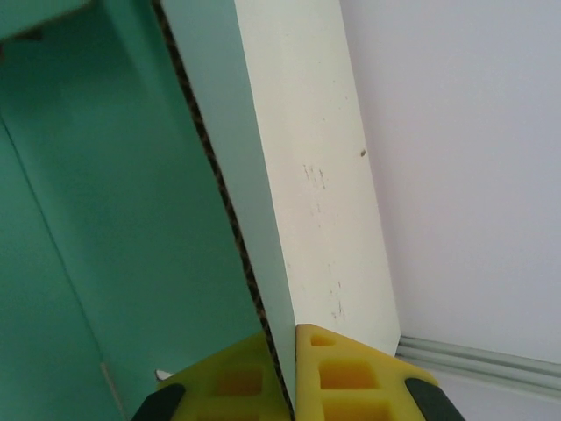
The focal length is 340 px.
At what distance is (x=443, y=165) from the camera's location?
0.373m

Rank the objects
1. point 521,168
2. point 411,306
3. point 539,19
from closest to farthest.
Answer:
point 539,19 → point 521,168 → point 411,306

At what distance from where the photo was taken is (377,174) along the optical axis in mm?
425

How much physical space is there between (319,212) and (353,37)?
0.622 ft

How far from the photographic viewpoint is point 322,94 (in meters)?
0.331

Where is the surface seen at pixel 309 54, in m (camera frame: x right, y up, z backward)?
(0.025, 0.141, -0.310)

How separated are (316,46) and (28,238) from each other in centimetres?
28.4

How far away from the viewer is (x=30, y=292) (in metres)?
0.122

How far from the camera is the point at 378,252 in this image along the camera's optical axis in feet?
1.546

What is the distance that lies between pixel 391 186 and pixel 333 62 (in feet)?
0.534

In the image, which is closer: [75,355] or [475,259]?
[75,355]

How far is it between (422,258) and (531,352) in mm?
178

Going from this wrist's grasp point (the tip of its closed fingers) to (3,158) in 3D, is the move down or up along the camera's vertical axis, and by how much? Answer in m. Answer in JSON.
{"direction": "up", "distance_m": 0.054}

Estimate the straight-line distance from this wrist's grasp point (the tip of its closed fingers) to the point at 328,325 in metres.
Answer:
0.266

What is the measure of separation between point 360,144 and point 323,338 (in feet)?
1.190

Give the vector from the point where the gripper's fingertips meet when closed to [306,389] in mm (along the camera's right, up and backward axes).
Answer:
(3, 3, 33)

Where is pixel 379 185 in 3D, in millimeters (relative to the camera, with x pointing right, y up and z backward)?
(122, 31, -432)

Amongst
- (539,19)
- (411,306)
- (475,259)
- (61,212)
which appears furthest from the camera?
(411,306)

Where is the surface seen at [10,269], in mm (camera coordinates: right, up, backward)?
(-94, -21, -118)

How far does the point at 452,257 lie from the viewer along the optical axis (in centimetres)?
42.2

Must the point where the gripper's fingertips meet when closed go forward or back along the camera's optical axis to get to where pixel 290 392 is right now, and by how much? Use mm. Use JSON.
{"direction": "back", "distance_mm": 34}

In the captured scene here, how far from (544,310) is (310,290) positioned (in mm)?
296

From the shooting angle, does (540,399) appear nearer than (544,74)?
No

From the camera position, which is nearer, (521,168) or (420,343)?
(521,168)

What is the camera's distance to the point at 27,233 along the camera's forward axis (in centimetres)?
12.3

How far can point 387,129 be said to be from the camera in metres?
0.387

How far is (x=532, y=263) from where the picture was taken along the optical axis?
1.231ft
